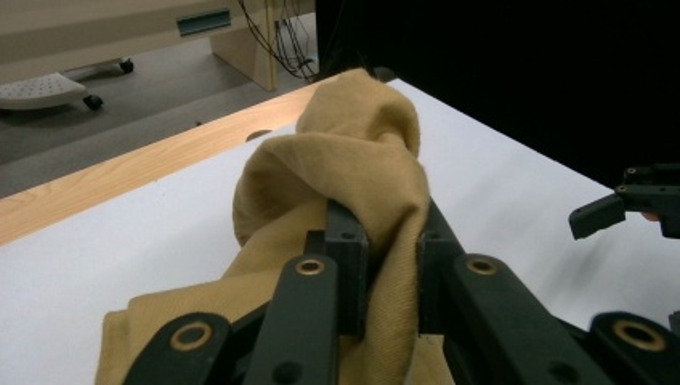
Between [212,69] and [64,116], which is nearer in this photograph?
[64,116]

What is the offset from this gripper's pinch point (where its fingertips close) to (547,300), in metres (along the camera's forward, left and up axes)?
(0.189, -0.172, -0.087)

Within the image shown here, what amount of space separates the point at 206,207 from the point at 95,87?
1737 mm

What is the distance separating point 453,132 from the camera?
18.92 inches

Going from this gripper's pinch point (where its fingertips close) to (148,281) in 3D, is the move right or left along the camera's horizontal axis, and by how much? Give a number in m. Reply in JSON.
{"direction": "left", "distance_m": 0.172}

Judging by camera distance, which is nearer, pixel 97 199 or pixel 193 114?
pixel 97 199

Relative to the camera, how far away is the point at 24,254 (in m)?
0.305

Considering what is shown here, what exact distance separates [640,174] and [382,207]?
29.4 centimetres

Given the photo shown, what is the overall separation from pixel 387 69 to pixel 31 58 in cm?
119.1

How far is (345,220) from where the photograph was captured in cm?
9.1

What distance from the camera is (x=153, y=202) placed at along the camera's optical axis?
355 millimetres

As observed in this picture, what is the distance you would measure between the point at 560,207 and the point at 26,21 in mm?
1420

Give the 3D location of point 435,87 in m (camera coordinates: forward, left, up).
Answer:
(1.210, -0.331, 0.367)

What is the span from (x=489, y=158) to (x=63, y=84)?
1734mm

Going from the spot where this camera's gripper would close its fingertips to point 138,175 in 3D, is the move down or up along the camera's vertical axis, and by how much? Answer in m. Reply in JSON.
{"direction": "up", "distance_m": 0.028}

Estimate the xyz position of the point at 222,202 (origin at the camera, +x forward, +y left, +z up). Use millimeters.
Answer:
(361, 123, -10)

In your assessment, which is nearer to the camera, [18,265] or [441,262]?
[441,262]

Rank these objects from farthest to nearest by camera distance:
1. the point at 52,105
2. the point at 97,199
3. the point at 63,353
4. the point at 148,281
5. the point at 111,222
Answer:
the point at 52,105 → the point at 97,199 → the point at 111,222 → the point at 148,281 → the point at 63,353

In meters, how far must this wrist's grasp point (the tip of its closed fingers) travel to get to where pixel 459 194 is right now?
0.306

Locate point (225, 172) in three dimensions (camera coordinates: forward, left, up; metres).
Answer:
(0.394, 0.130, 0.023)

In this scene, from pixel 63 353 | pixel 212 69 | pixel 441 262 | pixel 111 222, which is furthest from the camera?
pixel 212 69

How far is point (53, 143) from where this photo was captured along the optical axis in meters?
1.339

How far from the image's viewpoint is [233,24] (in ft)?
4.724

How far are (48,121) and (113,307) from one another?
1.605 meters

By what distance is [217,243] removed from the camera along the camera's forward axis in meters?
0.326

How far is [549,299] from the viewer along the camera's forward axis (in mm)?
304

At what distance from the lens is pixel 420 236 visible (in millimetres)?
84
